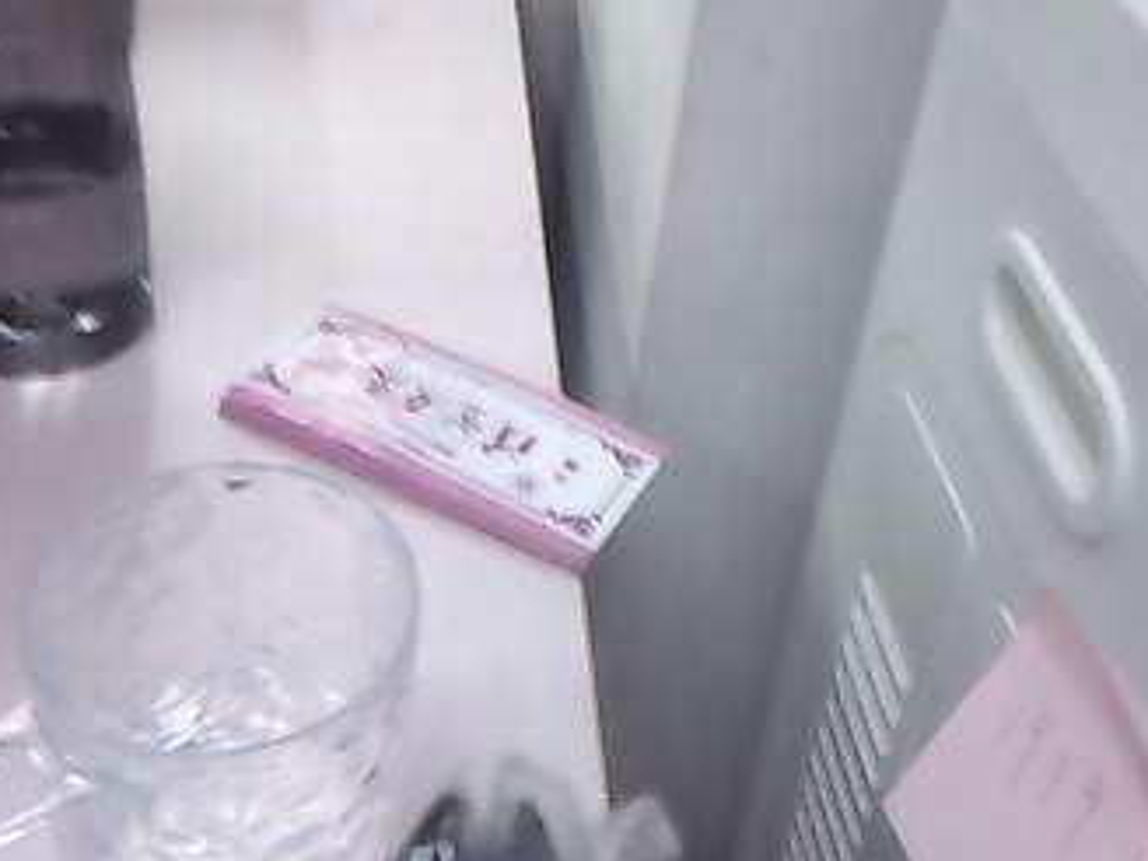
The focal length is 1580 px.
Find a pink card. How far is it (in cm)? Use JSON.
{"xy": [442, 425], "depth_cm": 50.4}
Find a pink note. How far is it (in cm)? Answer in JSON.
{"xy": [1037, 775], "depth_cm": 37.9}
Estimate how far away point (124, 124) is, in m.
0.495
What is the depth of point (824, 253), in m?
0.542
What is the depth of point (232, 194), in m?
0.601
